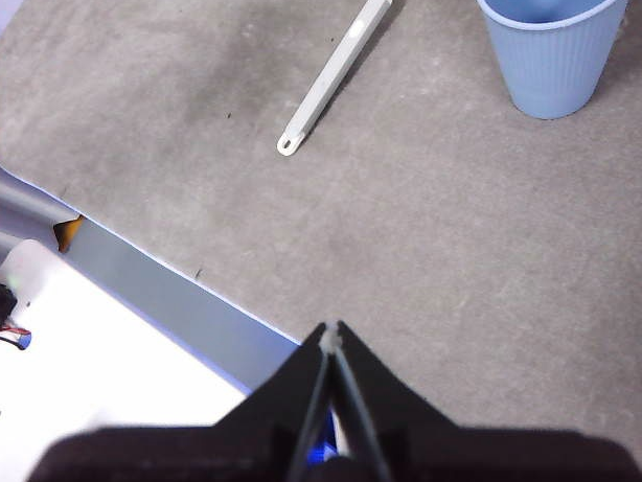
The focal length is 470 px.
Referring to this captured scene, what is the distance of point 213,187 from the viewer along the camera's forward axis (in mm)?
436

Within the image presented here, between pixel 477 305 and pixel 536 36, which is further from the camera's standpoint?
pixel 477 305

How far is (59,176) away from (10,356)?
196mm

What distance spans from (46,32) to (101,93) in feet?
0.638

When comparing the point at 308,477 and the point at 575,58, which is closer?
the point at 308,477

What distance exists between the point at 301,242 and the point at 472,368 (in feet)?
0.525

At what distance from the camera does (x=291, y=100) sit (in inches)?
17.02

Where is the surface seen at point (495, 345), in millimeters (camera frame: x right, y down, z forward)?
(110, 66, 297)

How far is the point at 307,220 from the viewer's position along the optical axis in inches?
15.13

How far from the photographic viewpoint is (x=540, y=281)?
0.298m

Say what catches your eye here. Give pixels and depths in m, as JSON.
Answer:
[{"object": "cup", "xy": [554, 51], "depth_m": 0.253}]

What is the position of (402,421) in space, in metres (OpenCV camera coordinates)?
(0.014, 0.031, 0.080)

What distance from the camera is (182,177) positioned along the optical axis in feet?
1.499

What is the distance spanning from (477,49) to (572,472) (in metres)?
0.376

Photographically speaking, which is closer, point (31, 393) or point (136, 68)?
point (31, 393)

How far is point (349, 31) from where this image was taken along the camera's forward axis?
402mm

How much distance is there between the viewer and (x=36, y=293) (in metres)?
0.484

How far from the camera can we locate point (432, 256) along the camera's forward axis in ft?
1.089
